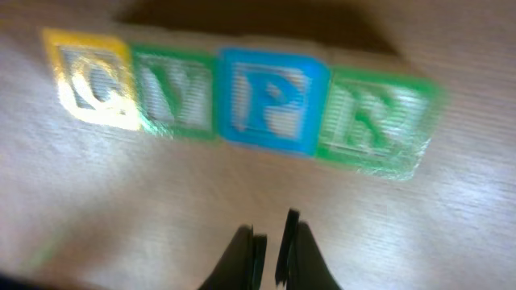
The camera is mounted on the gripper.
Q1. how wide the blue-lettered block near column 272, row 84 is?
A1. 3.1cm

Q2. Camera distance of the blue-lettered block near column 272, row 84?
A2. 7.5cm

